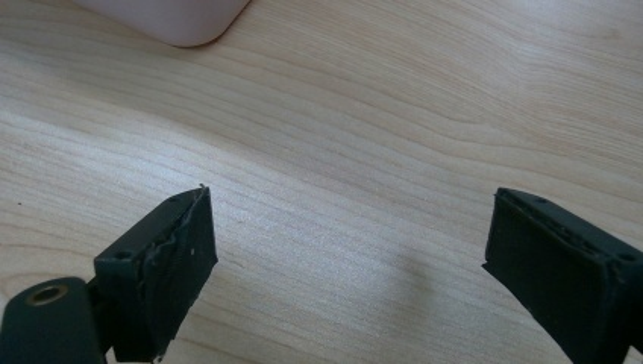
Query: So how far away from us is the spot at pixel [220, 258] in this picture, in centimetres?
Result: 11.6 centimetres.
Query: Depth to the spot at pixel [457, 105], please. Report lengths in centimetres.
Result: 15.2 centimetres.
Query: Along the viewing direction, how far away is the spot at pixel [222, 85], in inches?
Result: 5.7 inches.
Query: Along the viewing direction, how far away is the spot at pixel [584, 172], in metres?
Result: 0.145 metres.
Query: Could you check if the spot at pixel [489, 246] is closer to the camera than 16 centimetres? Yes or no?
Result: Yes.
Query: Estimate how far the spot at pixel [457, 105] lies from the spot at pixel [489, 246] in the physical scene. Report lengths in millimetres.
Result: 81 millimetres.
